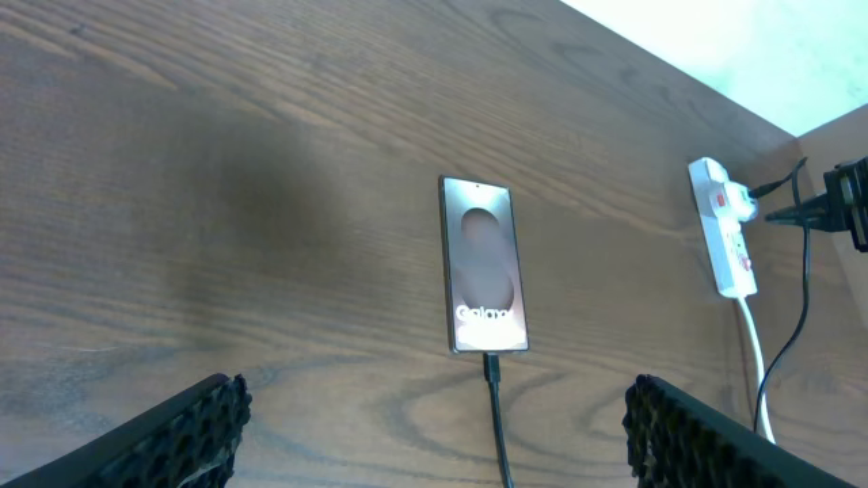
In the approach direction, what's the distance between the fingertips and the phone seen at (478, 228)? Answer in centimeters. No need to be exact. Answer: 31 cm
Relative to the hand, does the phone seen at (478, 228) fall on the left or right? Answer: right
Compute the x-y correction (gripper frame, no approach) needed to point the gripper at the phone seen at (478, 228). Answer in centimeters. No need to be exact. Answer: right by 4 cm and down by 9 cm
